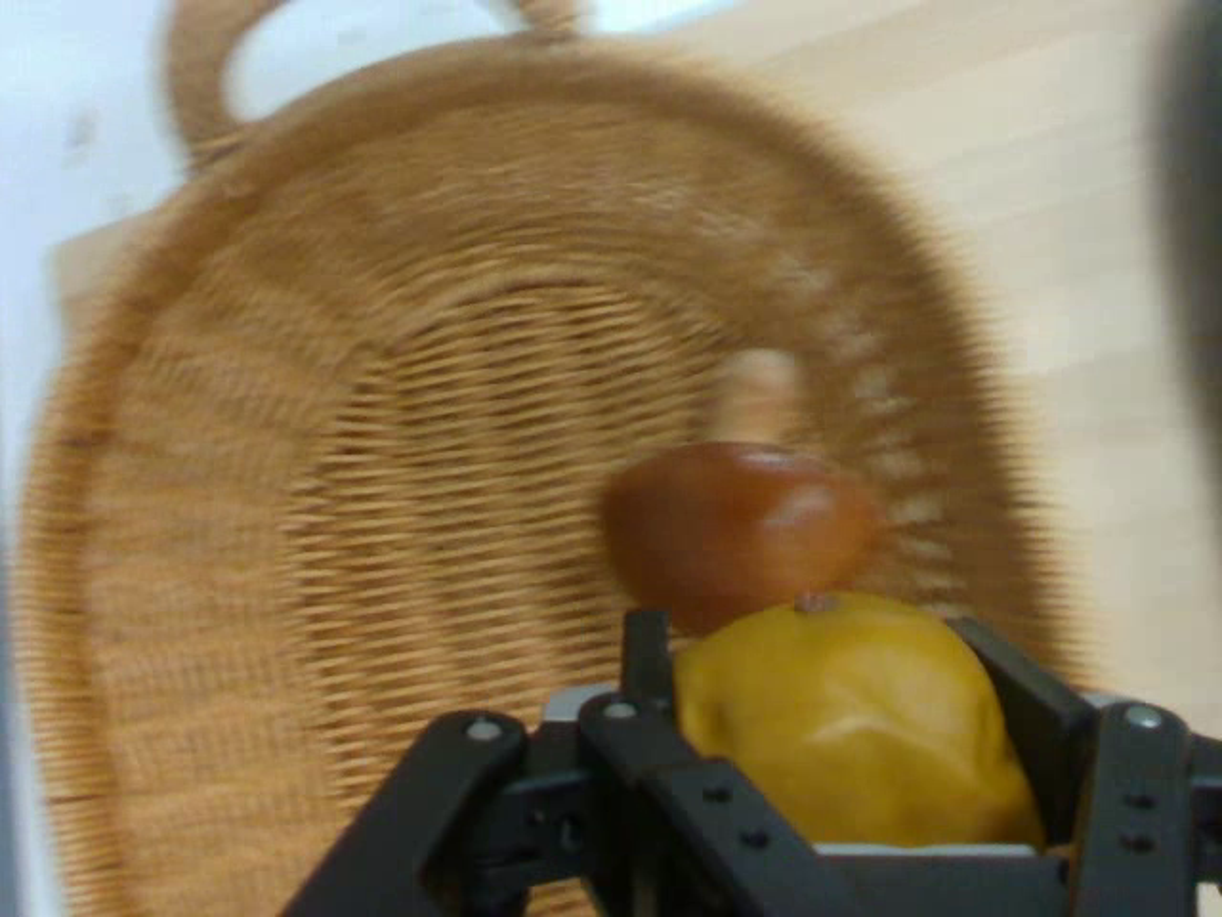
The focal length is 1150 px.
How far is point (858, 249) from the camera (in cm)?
31.2
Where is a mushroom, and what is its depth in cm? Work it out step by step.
Pixel: (728, 526)
Endpoints: (614, 570), (812, 455)
Apparent span = √((812 − 614)² + (570 − 455)²) = 229 px
Real span ≈ 6.2 cm
Distance from the camera = focal length × real span / apparent span = 1150 × 6.2 / 229 = 31.1 cm
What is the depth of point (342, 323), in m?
0.36
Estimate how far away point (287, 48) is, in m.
0.38
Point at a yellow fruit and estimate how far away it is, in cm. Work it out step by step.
Pixel: (854, 707)
Endpoints: (680, 720), (1003, 720)
Apparent span = 1003 − 680 = 323 px
Real span ≈ 4.2 cm
Distance from the camera = focal length × real span / apparent span = 1150 × 4.2 / 323 = 15.0 cm
